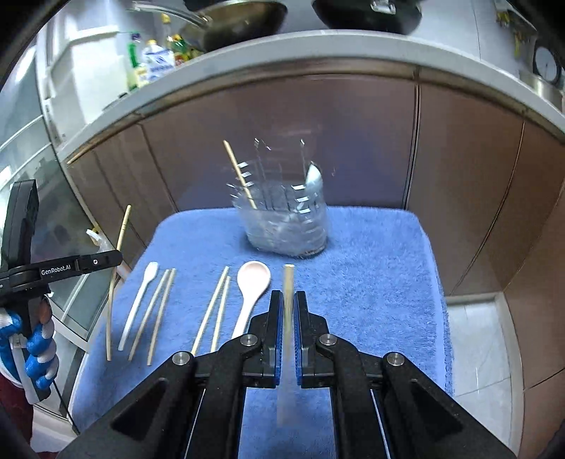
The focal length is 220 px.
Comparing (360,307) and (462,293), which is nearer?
(360,307)

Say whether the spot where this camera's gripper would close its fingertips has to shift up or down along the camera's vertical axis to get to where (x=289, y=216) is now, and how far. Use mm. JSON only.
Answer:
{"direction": "up", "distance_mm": 71}

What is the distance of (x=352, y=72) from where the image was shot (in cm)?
25.3

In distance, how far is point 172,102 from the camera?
32.1 centimetres

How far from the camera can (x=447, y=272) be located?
1.733 ft

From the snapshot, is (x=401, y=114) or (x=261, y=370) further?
(x=401, y=114)

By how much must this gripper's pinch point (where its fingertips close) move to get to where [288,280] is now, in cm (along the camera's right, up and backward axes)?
(0.0, 1.1, -1.0)

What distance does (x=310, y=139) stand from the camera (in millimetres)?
353

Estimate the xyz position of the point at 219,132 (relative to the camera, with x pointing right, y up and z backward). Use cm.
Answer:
(-13.0, 20.7, -36.5)

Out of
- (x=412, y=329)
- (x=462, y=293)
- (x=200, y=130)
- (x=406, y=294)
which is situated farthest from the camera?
(x=462, y=293)

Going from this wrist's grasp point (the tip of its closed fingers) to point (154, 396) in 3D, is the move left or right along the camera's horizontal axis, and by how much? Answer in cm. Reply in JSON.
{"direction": "left", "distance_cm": 4.2}

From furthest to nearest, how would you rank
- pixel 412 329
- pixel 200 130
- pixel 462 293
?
1. pixel 462 293
2. pixel 200 130
3. pixel 412 329

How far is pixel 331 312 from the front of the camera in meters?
0.275

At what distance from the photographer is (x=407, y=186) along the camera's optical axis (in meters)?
0.379

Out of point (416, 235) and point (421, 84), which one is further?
point (416, 235)

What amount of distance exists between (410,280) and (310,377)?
283 millimetres

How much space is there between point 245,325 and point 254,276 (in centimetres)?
7.4

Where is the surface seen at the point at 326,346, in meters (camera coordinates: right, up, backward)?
(0.015, -0.040, -0.075)

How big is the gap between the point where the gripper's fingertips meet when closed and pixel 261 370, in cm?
6.5

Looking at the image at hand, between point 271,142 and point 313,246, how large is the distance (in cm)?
20.4

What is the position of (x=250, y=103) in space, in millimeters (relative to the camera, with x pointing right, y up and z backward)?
(-65, 237, -318)

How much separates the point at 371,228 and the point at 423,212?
159mm

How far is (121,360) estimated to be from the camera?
0.238 meters

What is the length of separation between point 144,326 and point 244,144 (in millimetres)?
375

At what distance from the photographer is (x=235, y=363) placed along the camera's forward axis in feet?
0.210

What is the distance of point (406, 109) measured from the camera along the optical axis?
0.903 ft

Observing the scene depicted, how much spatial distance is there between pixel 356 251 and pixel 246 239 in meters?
0.202
